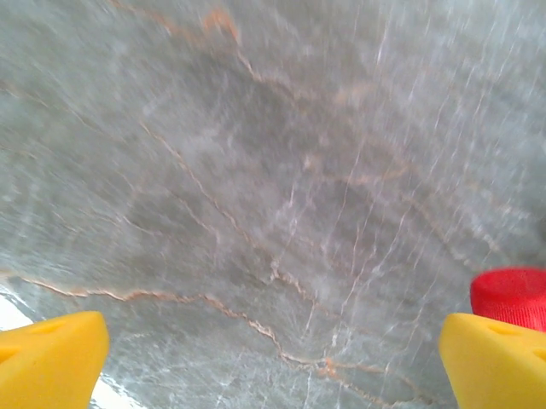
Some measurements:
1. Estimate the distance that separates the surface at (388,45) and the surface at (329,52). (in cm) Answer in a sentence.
The estimated distance from the surface at (329,52) to the surface at (388,45) is 3.8 cm.
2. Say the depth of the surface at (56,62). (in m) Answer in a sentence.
The surface at (56,62) appears at a camera distance of 0.141 m.
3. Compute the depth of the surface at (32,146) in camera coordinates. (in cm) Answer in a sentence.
The camera is separated from the surface at (32,146) by 13.8 cm.
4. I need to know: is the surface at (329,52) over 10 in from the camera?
No.
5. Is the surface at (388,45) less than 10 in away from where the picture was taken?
Yes.
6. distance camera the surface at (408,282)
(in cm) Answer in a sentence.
The surface at (408,282) lies at roughly 18.7 cm from the camera.
